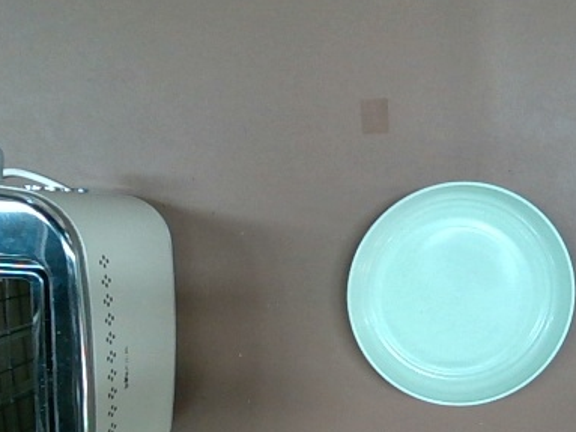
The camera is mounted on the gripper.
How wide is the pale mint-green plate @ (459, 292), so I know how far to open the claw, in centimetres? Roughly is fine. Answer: roughly 20 centimetres
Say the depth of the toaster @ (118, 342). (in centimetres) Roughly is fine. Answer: roughly 41 centimetres
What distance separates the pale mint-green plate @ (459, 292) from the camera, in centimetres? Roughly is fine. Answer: roughly 53 centimetres
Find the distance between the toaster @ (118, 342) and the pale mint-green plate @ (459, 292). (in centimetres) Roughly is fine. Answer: roughly 29 centimetres
